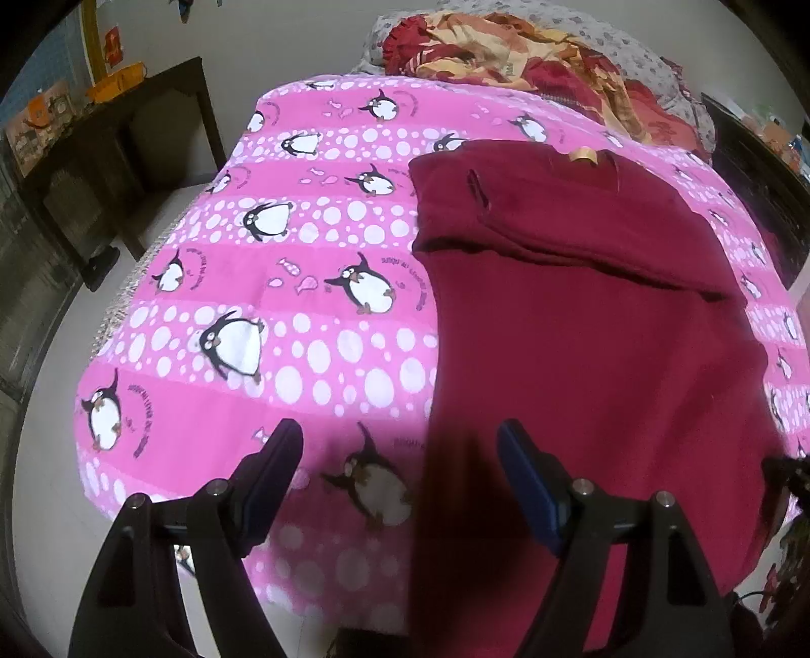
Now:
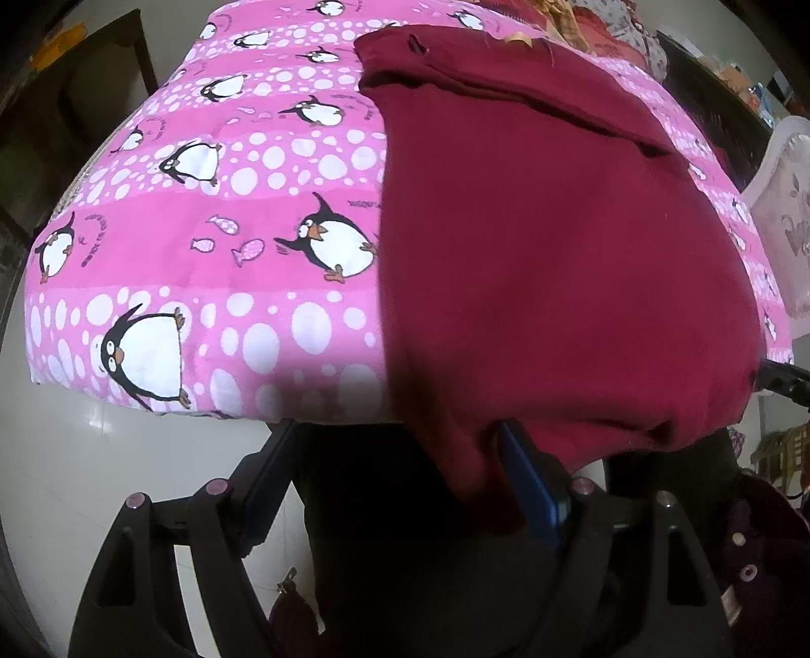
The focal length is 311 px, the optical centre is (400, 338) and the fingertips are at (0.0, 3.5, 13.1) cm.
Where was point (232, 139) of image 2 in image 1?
[275, 315]
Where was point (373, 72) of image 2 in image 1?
[429, 237]
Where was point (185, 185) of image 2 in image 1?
[228, 382]
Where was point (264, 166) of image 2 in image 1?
[308, 368]
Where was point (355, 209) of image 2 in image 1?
[399, 450]
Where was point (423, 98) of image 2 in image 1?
[483, 273]
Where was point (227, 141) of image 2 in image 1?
[270, 317]
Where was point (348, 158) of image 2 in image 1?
[396, 373]
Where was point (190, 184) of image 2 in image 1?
[233, 381]
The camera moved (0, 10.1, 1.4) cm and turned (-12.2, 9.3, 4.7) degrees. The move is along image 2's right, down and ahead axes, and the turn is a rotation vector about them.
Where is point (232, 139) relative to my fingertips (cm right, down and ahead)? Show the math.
In image 1: (275, 315)
Lens distortion: too large to triangulate
Estimated depth ≈ 17.5 cm
Right of the camera ≈ -12.8 cm
Down from the camera ≈ -15.2 cm
Offset = (right, down, depth) − fingertips = (-12.8, -15.2, 17.5) − (0.0, 3.5, 13.1) = (-12.8, -18.7, 4.4) cm
Between the fingers? no
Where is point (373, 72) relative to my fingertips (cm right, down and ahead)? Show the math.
In image 1: (429, 237)
Lens distortion: too large to triangulate
Estimated depth ≈ 19.1 cm
Right of the camera ≈ -2.3 cm
Down from the camera ≈ -22.7 cm
Offset = (right, down, depth) − fingertips = (-2.3, -22.7, 19.1) − (0.0, 3.5, 13.1) = (-2.3, -26.2, 6.0) cm
Between the fingers? no
